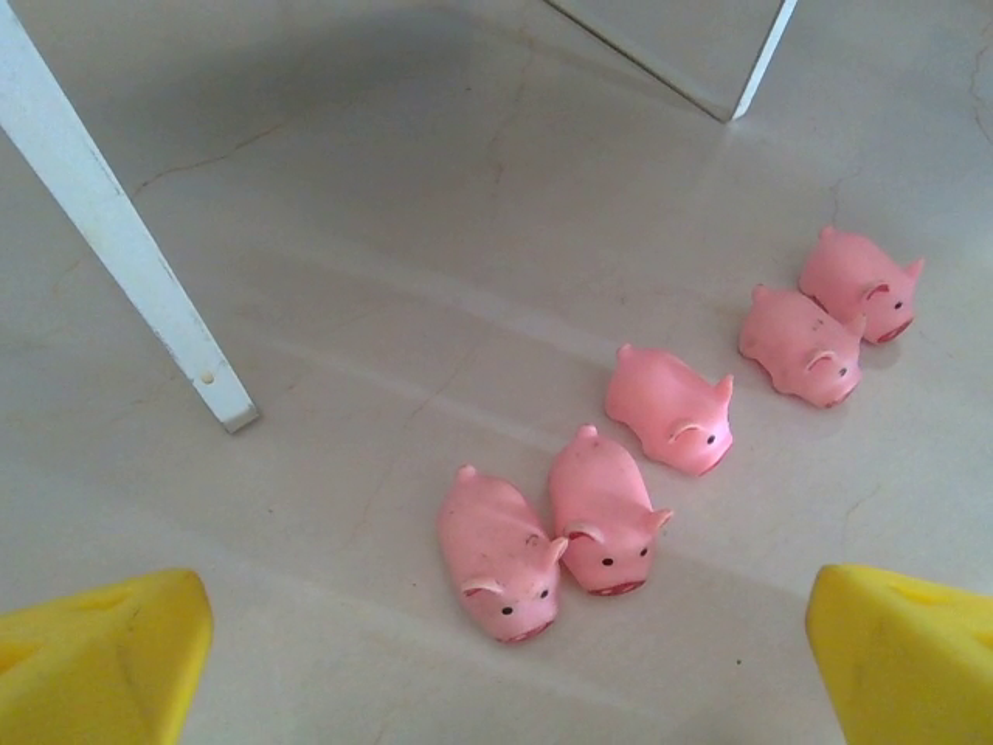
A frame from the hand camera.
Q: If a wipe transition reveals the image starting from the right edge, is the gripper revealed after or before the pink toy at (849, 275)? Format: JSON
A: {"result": "after"}
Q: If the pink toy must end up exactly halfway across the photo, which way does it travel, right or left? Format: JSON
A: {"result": "left"}
